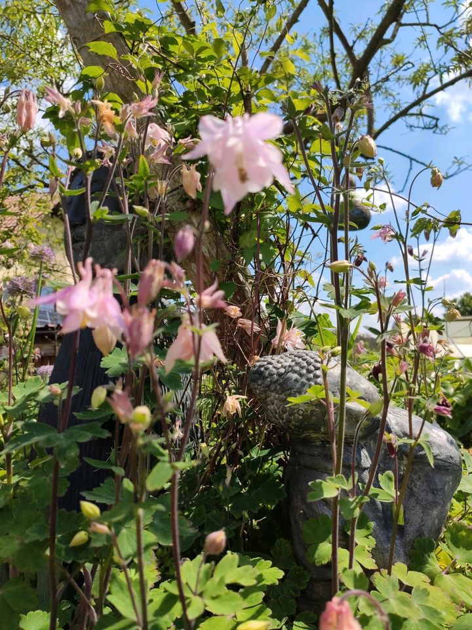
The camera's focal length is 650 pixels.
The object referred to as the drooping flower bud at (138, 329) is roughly 3.1 cm long.
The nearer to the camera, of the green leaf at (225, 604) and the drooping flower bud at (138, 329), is the drooping flower bud.
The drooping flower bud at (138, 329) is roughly 1.7 cm across.
